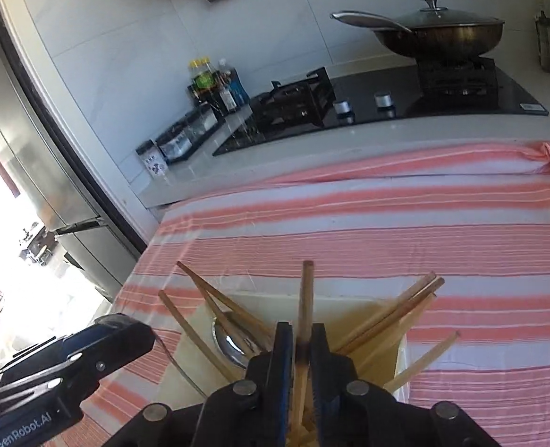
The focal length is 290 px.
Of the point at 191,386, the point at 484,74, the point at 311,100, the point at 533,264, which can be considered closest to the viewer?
the point at 191,386

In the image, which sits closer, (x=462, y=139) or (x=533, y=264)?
(x=533, y=264)

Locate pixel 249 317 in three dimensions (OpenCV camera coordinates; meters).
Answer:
(-0.019, 0.067, 0.199)

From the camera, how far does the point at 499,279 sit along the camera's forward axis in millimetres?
241

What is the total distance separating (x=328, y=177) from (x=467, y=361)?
1.154ft

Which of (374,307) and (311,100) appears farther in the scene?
(311,100)

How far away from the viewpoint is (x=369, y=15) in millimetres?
348

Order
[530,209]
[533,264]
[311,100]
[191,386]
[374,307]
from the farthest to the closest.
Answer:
1. [311,100]
2. [530,209]
3. [533,264]
4. [191,386]
5. [374,307]

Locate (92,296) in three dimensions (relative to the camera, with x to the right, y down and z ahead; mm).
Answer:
(-1616, 593, 2130)

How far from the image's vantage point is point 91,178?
0.684 metres

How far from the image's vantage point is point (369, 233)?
14.80 inches

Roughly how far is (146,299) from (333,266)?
0.346 meters

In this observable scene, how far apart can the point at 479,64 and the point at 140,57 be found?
95.4 cm

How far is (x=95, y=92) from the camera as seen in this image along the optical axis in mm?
645

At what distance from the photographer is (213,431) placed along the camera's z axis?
58 millimetres

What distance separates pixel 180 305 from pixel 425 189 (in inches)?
16.30

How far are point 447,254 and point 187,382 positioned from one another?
11.93 inches

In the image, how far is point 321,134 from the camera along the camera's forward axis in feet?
1.806

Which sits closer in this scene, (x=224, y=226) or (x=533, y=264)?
(x=533, y=264)

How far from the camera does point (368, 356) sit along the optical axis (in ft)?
0.499

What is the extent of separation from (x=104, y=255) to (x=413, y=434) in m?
1.288

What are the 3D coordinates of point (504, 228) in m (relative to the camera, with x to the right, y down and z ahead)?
(0.287, -0.002, 0.282)

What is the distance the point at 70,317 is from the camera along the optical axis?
2096 millimetres
